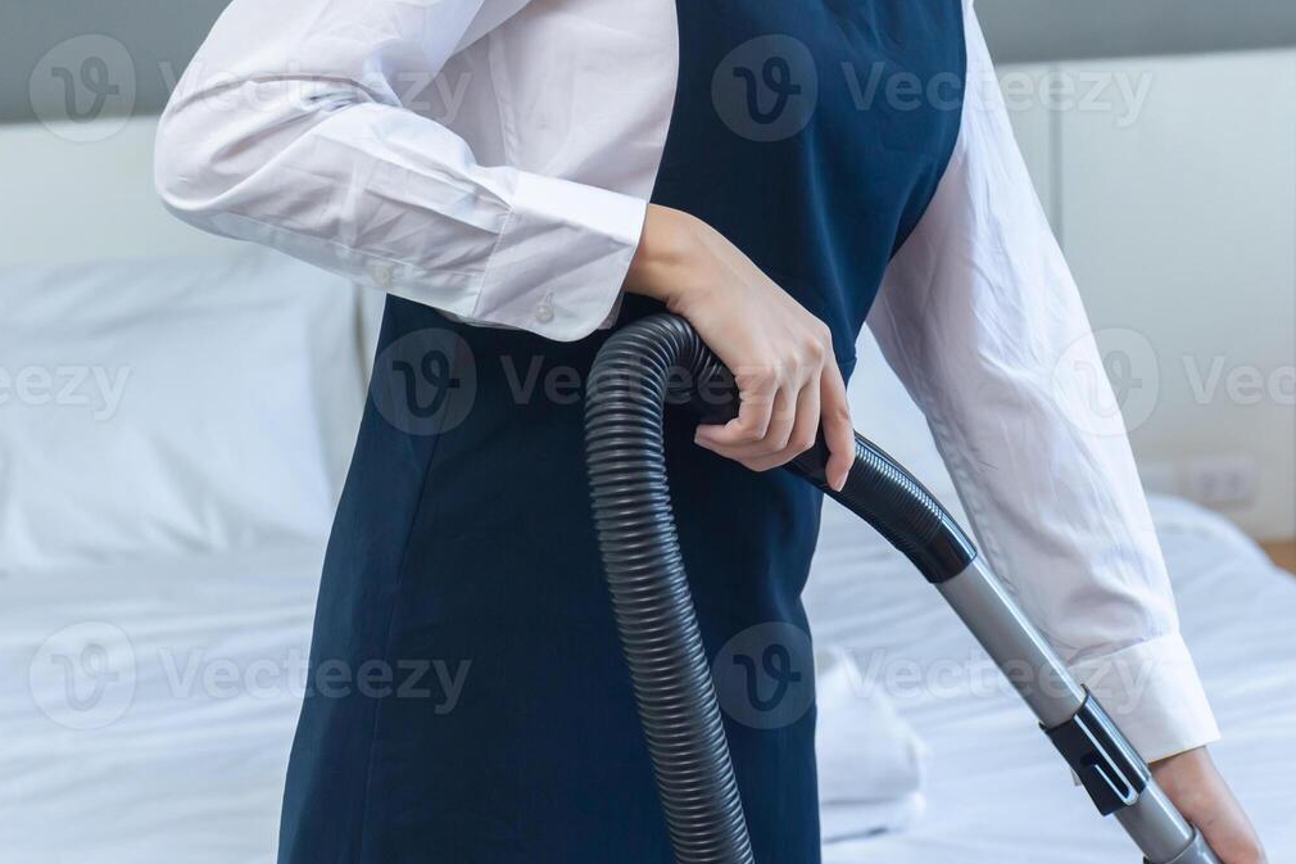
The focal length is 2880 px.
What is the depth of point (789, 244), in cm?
189.9
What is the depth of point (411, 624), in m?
1.852
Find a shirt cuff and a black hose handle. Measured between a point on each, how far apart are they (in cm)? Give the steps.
Shirt cuff: at (560, 258), depth ≈ 178.2 cm
Black hose handle: at (864, 484), depth ≈ 190.3 cm
Offset in the image plane ≈ 23.6 cm
Depth offset = 190.3 - 178.2 = 12.1 cm
Total distance = sqrt(offset in the image plane^2 + depth offset^2) = sqrt(23.6^2 + 12.1^2) = 26.5 cm
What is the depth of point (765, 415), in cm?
176.6
